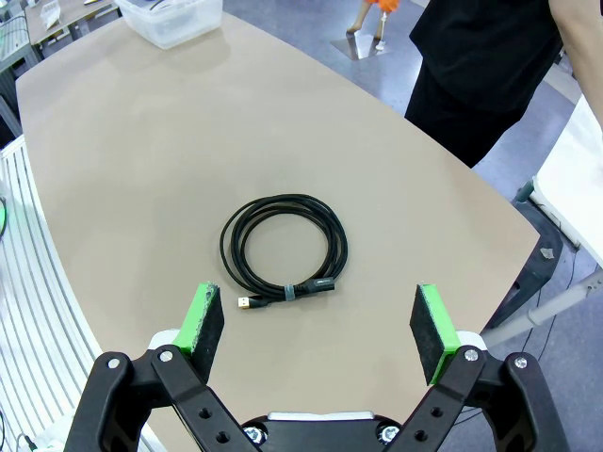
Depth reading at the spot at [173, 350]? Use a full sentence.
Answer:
The image puts the spot at [173, 350] at a depth of 9.2 centimeters.
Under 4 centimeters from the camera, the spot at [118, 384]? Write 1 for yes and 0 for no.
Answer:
0
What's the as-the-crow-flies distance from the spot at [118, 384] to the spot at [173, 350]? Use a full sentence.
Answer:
Measured point to point, the spot at [118, 384] and the spot at [173, 350] are 2.0 centimeters apart.
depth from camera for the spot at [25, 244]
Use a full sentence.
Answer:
The range from the camera to the spot at [25, 244] is 58.0 centimeters.
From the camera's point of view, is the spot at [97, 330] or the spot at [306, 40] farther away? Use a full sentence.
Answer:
Between the spot at [306, 40] and the spot at [97, 330], the more distant from the lens is the spot at [306, 40].
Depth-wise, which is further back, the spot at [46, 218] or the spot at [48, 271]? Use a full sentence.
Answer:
Measured from the camera, the farther of the spot at [46, 218] and the spot at [48, 271] is the spot at [48, 271].
